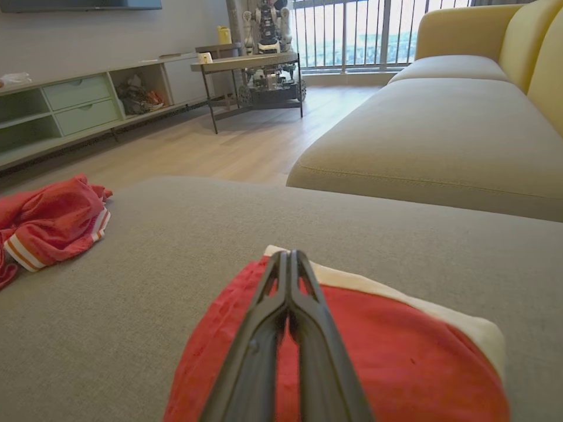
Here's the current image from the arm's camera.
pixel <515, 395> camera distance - 0.16 metres.
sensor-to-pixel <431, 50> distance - 2.20 metres.
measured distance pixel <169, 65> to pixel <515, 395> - 2.75 metres.
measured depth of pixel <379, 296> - 0.17 metres.
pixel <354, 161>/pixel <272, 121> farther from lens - Pixel <272, 121>.
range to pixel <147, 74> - 2.43 metres.
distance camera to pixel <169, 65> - 2.36 metres.
